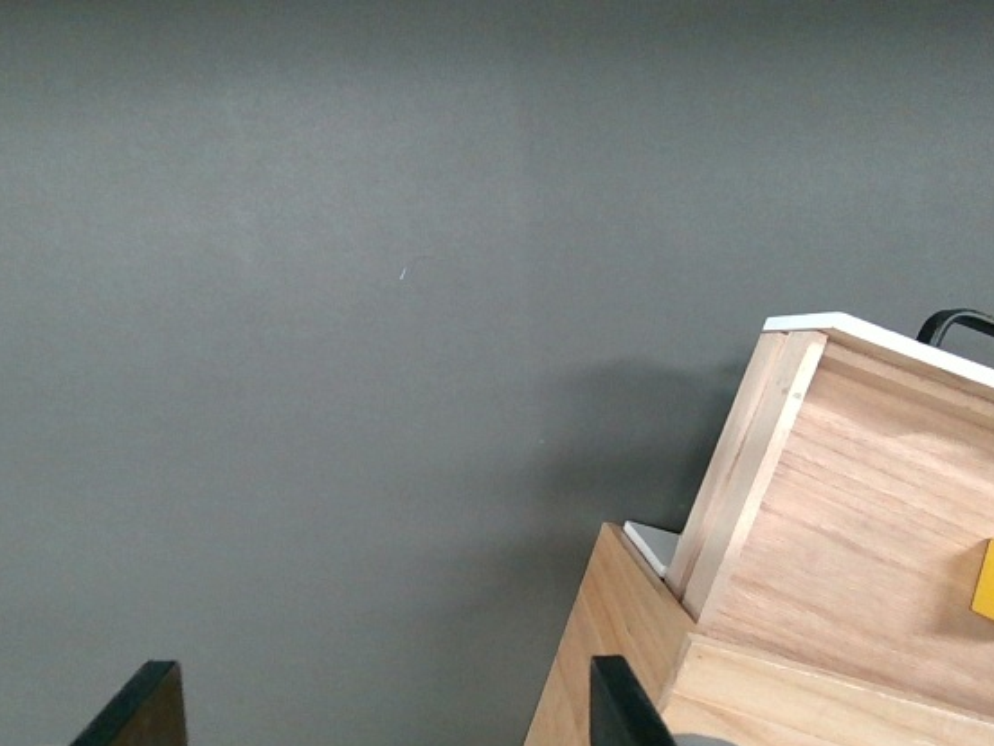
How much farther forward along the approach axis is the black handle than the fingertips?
241 millimetres
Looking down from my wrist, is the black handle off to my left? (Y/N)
N
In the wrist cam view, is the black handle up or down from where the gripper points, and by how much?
107 millimetres up
